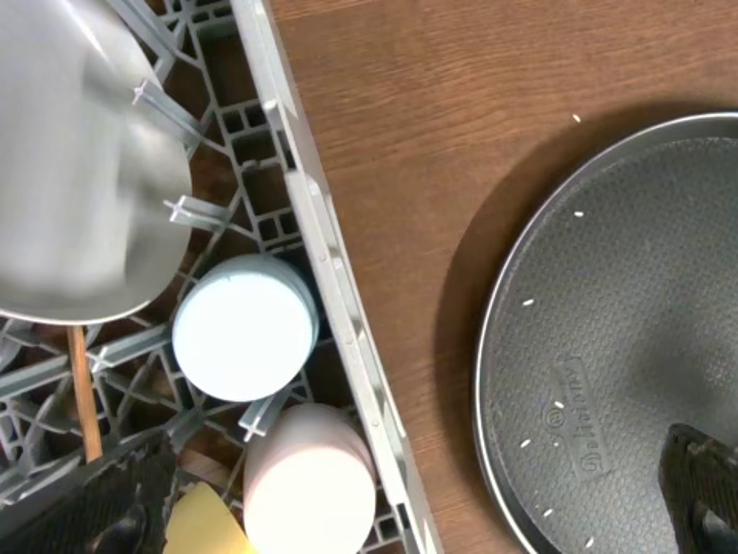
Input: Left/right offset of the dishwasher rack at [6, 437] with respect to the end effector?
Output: left 9.5 inches
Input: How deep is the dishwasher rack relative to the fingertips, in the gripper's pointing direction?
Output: 5.7 inches
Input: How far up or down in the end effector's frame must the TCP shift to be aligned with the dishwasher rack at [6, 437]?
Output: down 5.4 inches
